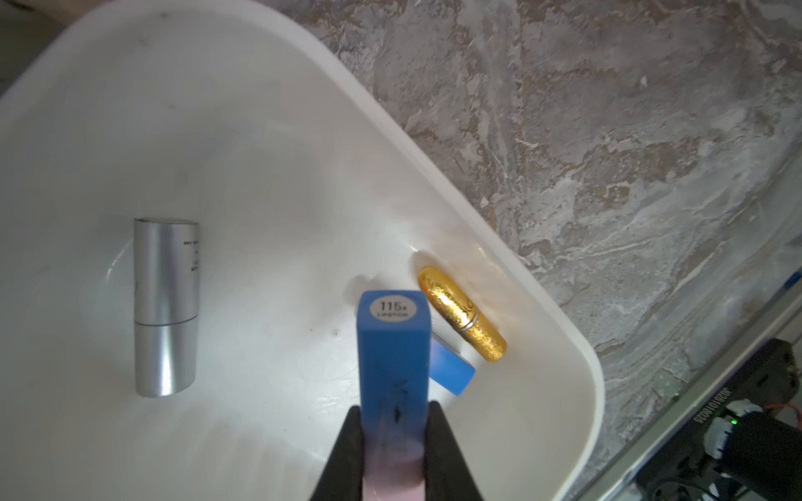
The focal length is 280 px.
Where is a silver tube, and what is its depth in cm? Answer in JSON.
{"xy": [164, 308], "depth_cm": 13.4}
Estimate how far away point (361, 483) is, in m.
0.07
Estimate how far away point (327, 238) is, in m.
0.15
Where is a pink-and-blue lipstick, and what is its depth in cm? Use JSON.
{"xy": [392, 356], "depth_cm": 6.9}
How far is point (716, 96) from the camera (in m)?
0.21
